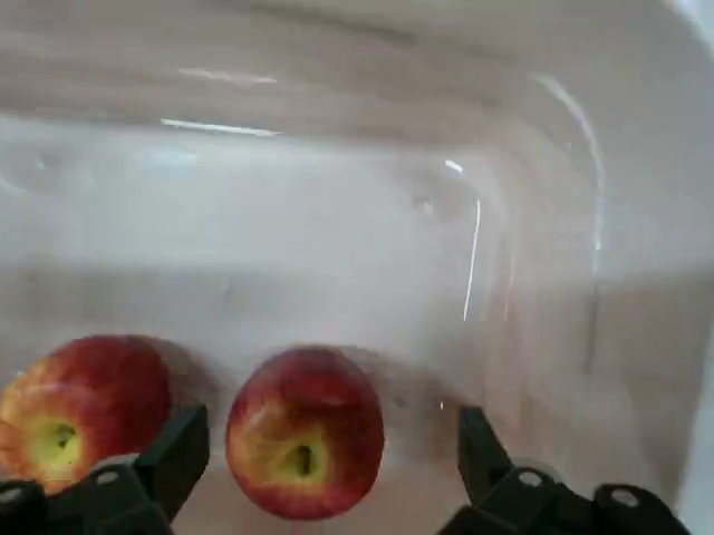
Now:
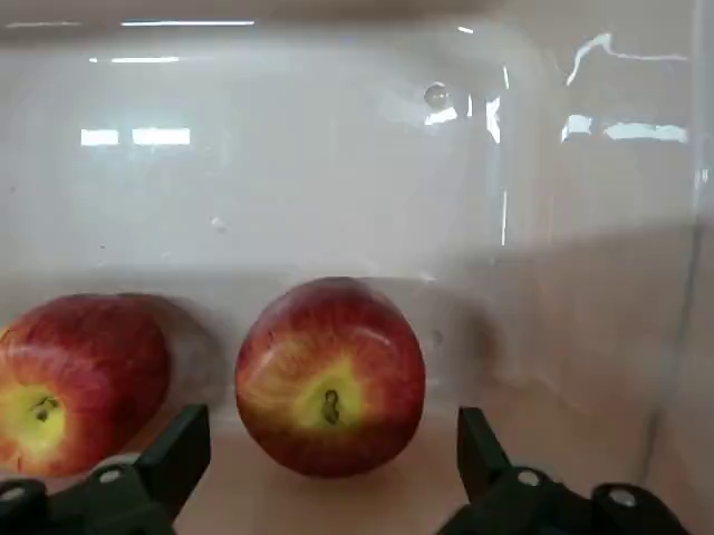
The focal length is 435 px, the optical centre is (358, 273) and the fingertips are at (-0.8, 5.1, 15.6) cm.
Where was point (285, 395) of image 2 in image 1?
[266, 447]
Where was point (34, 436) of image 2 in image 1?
[52, 460]
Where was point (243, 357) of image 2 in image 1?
[235, 412]
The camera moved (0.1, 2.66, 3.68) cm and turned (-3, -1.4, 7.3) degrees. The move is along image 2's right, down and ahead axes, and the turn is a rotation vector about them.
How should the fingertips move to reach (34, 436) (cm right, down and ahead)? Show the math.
Same point in image 1: (52, 460)
Lens distortion: small
Without the rotation = (52, 460) rotated by (3, 1.4, -7.3) degrees = (98, 466)
Parallax in x = 98 - 34 = 64 px
Pixels from centre = 98 - 358 = -260 px
Depth = (focal length * move right - pixels from centre * move ahead) / parallax = (435 * 0.1 - (-260) * 3.68) / 64 = (43.5 - (-956.8)) / 64 = 1000.3 / 64 = 15.6 cm
Right of the camera ~ -11.8 cm
Down from the camera ~ 5.9 cm
From the fingertips = (right, down, depth) - fingertips = (-11.8, 5.9, 15.6) - (-0.8, 5.1, 15.6) = (-11.0, 0.8, 0.0) cm
Between the fingers? no
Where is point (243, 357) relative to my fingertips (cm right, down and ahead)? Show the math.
Same point in image 1: (235, 412)
Lens distortion: small
Without the rotation = (235, 412) rotated by (3, 1.4, -7.3) degrees = (265, 400)
Parallax in y = 400 - 357 = 43 px
Pixels from centre = 400 - 273 = 127 px
Depth = (focal length * move down - pixels from centre * move ahead) / parallax = (435 * 2.66 - 127 * 3.68) / 43 = (1157.1 - 467.36) / 43 = 689.74 / 43 = 16.0 cm
Right of the camera = (x - centre x) * depth / focal length = (243 - 358) * 16.0 / 435 = -4.2 cm
Down from the camera = (y - centre y) * depth / focal length = (357 - 273) * 16.0 / 435 = 3.1 cm
From the fingertips = (right, down, depth) - fingertips = (-4.2, 3.1, 16.0) - (-0.8, 5.1, 15.6) = (-3.4, -2.0, 0.4) cm
Between the fingers? no
